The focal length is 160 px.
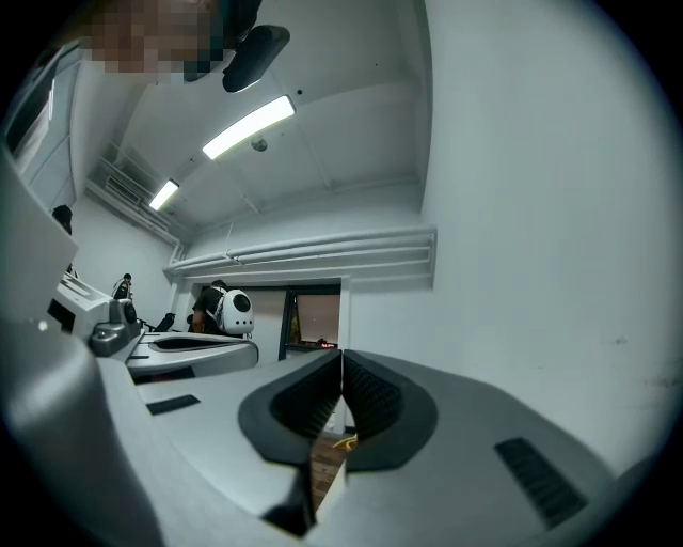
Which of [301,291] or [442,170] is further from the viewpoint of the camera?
[301,291]

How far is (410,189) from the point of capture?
186.3 centimetres

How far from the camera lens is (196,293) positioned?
259.7cm

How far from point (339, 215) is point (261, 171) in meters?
1.317

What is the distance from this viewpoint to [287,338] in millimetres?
2041

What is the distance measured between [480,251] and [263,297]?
261.8 centimetres

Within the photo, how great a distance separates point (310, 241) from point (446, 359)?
1.546 m

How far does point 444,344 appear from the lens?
1087mm

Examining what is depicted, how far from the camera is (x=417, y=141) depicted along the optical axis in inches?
58.79

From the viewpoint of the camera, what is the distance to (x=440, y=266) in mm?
1265

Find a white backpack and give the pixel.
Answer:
(226, 310)

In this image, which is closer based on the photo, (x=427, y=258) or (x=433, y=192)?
(x=433, y=192)

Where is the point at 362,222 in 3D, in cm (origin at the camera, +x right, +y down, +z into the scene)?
(24.9, -58.4, 189.7)

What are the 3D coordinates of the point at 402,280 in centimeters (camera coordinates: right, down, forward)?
(64.4, 10.3, 162.9)

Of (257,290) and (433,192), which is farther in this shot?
(257,290)

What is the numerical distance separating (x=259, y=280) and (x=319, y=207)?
1347 millimetres

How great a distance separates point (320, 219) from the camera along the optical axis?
2.071 metres

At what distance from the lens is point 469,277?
2.511 feet
